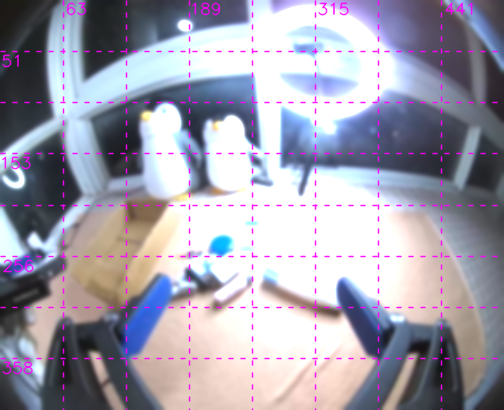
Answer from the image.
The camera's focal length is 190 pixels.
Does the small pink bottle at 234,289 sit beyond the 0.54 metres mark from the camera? no
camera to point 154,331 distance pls Somewhere near 0.249 metres.
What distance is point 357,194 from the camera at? 0.499 metres, roughly.
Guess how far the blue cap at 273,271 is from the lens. Approximately 0.303 metres.
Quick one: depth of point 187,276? Close to 0.323 metres.
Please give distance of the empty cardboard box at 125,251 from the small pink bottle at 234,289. Around 0.281 metres, point to point.
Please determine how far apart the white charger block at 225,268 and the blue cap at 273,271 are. roughly 0.081 metres
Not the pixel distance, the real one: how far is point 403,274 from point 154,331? roughly 0.466 metres
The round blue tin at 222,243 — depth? 0.377 metres or so.
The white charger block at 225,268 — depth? Approximately 0.316 metres.
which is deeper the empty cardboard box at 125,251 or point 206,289 The empty cardboard box at 125,251 is the farther one.
